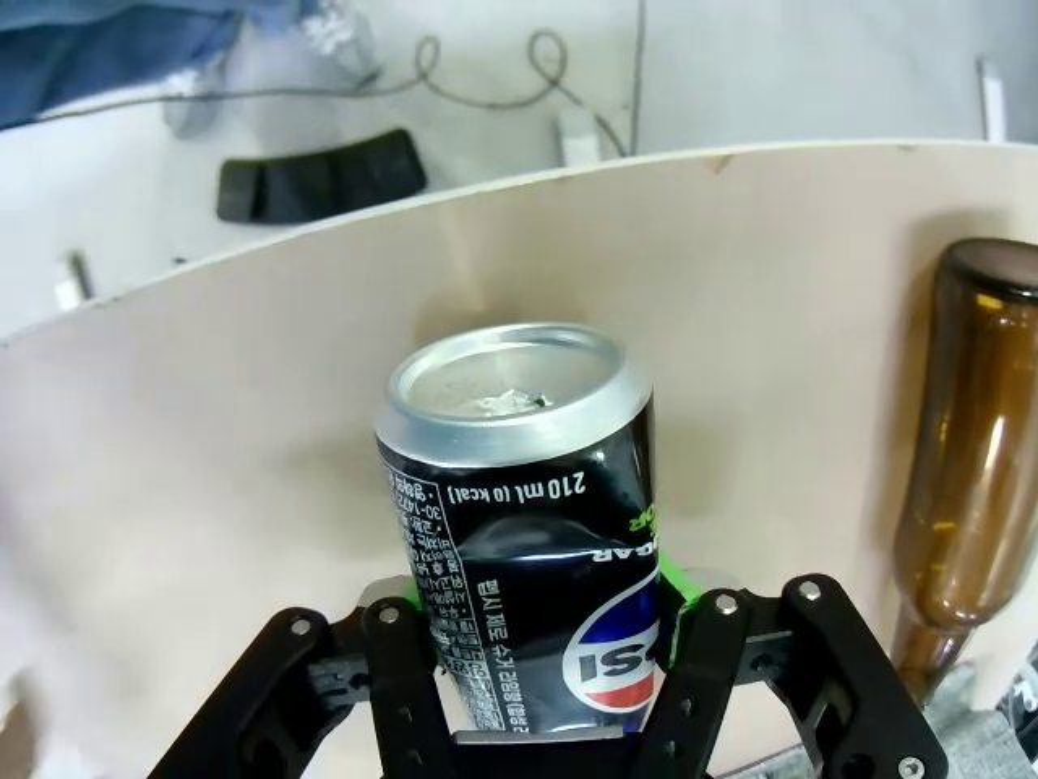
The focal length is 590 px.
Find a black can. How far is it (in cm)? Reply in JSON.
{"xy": [513, 429], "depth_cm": 8.9}
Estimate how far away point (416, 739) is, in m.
0.076
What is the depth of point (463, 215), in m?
0.105
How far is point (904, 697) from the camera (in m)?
0.073
